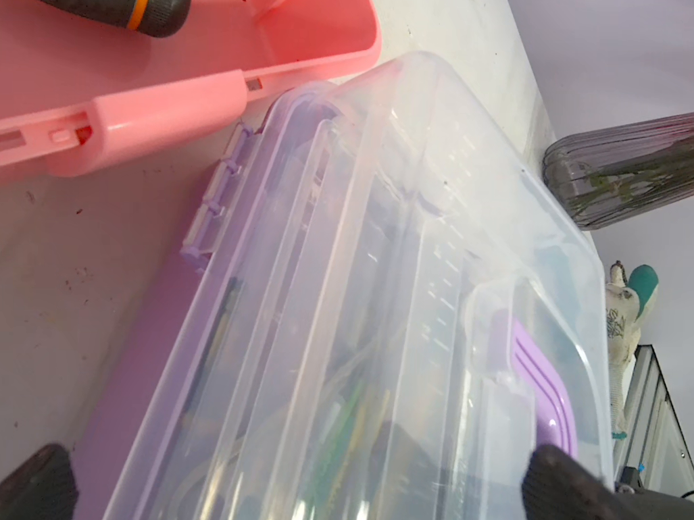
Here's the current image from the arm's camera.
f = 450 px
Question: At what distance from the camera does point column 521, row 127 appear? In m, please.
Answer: About 0.51m.

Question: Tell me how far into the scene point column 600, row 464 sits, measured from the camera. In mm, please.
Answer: About 223mm.

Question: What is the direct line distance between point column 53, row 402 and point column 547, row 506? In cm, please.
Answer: Roughly 16cm.

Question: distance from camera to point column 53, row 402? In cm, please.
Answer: Approximately 16cm.

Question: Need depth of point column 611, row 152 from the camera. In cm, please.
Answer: That's 50cm.

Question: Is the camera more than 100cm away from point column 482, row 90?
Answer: nope

